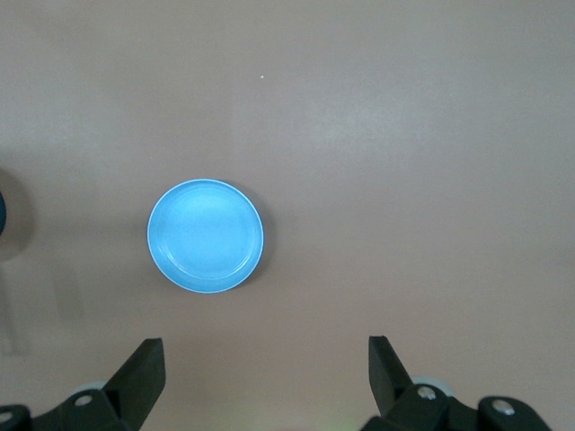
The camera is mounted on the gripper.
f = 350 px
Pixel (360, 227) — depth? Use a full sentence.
Along the camera's viewing axis, pixel (360, 227) is 60.1 centimetres out.

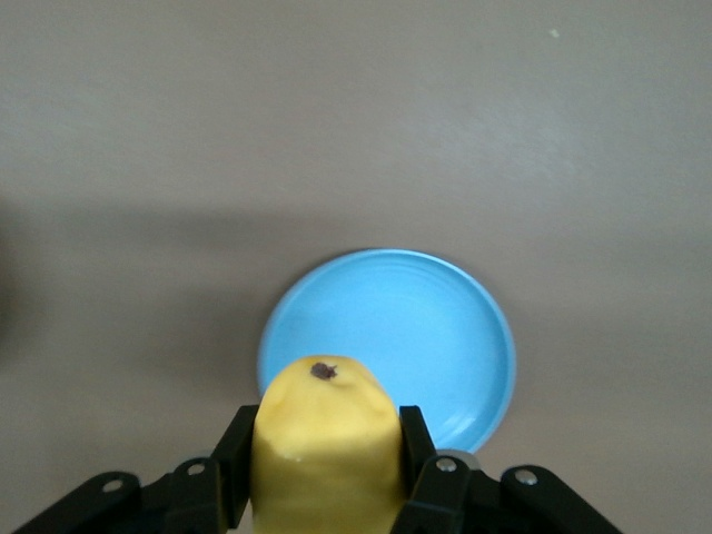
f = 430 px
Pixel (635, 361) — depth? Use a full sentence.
Along the camera's viewing axis, pixel (635, 361) is 35.5 centimetres out.

